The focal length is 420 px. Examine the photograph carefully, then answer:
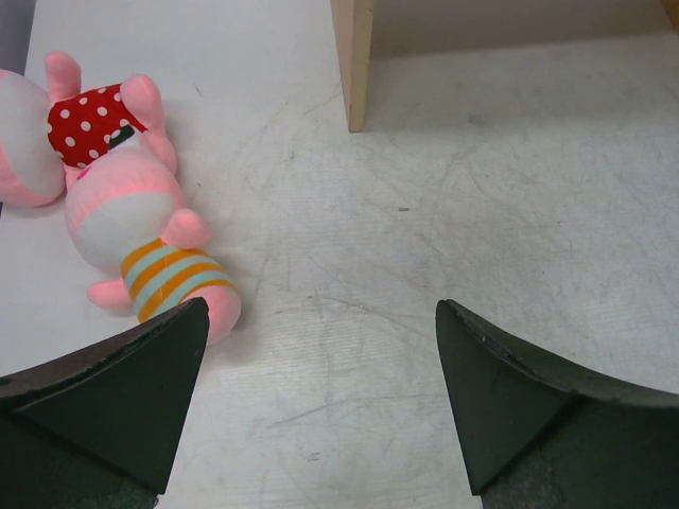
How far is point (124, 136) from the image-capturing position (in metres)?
0.341

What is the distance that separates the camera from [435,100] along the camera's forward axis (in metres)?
0.440

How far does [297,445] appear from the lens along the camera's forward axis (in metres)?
0.334

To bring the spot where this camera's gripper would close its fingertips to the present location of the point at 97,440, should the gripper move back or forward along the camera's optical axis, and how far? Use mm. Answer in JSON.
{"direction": "back", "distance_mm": 68}

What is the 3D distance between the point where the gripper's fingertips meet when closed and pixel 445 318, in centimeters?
4.2

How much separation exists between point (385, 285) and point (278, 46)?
29.9 cm

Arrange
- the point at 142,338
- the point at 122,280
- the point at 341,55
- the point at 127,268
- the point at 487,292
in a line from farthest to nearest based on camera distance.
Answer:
1. the point at 341,55
2. the point at 487,292
3. the point at 122,280
4. the point at 127,268
5. the point at 142,338

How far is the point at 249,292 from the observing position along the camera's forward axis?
0.375 m

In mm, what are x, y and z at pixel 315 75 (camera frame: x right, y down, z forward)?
(-24, -199, 451)

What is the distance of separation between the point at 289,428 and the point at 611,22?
0.557 metres

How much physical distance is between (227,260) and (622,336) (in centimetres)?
35.6

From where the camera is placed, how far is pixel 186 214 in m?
0.292

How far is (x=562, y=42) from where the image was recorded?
46.3cm

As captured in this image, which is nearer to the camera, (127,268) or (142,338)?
(142,338)

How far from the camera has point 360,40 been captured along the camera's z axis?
31.6 centimetres

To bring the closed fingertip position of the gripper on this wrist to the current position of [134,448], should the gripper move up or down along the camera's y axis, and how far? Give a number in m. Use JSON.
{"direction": "down", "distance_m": 0.027}

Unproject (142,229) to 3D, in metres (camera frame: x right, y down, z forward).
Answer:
(-0.144, -0.022, 0.307)

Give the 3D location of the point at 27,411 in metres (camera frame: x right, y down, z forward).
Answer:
(-0.047, 0.023, 0.063)

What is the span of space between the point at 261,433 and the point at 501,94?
408 millimetres

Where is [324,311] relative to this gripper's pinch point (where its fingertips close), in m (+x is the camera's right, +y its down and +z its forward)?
(-0.007, 0.029, 0.219)

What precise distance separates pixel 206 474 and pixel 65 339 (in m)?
0.172

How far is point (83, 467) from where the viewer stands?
7.7 centimetres

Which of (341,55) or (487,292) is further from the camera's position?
(341,55)

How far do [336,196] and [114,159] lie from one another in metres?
0.192

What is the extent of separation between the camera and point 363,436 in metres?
0.335

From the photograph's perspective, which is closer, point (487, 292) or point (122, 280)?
point (122, 280)

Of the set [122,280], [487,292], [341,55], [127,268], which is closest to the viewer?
[127,268]
